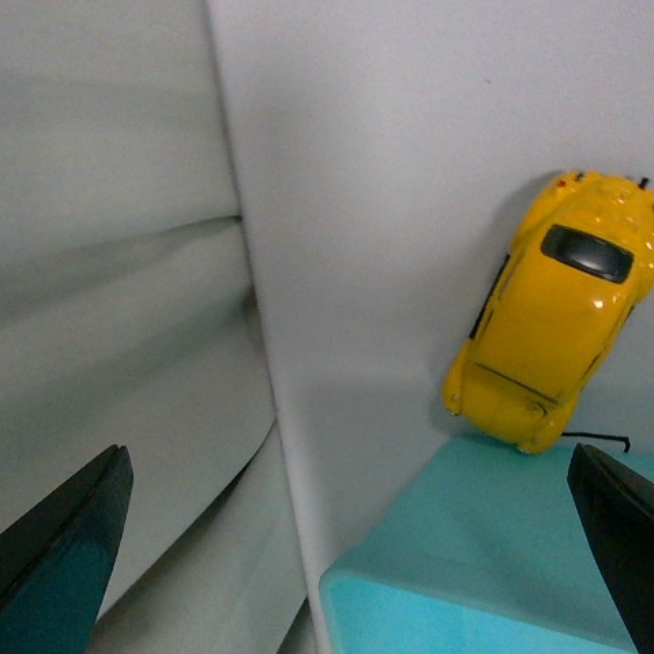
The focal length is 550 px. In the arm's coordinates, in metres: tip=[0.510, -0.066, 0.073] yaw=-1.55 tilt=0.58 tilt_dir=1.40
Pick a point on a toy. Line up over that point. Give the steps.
Toy: at (590, 248)
Going straight down, the gripper lands at: (491, 290)
Error right in the picture ≈ 0.026 m
Error up in the picture ≈ 0.019 m
Picture right, in the arm's axes = (cos(yaw), sin(yaw)) = (cos(-1.55), sin(-1.55)) = (0.021, -1.000)
Picture up, in the arm's axes = (-sin(yaw), cos(yaw)) = (1.000, 0.021)
Move = error right · picture right + error up · picture up = 0.026 · (0.021, -1.000) + 0.019 · (1.000, 0.021) = (0.020, -0.026) m
New position = tip + move = (0.510, -0.066) + (0.020, -0.026) = (0.530, -0.092) m
Length of the move = √(0.020² + (-0.026)²) = 0.033 m
Lined up before moving (within 0.02 m)? 0.033 ≥ 0.02, so no
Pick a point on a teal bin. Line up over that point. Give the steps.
Teal bin: at (478, 564)
Going straight down, the gripper lands at: (491, 290)
Error right in the picture ≈ 0.023 m, ignoring height (the point only appears left of the landing spot because of the viewpoint)
Error up in the picture ≈ -0.058 m
Picture right, in the arm's axes = (cos(yaw), sin(yaw)) = (cos(-1.55), sin(-1.55)) = (0.021, -1.000)
Picture up, in the arm's axes = (-sin(yaw), cos(yaw)) = (1.000, 0.021)
Move = error right · picture right + error up · picture up = 0.023 · (0.021, -1.000) + (-0.058) · (1.000, 0.021) = (-0.058, -0.024) m
New position = tip + move = (0.510, -0.066) + (-0.058, -0.024) = (0.452, -0.090) m
Length of the move = √((-0.058)² + (-0.024)²) = 0.063 m
Lined up before moving (within 0.02 m)? 0.063 ≥ 0.02, so no
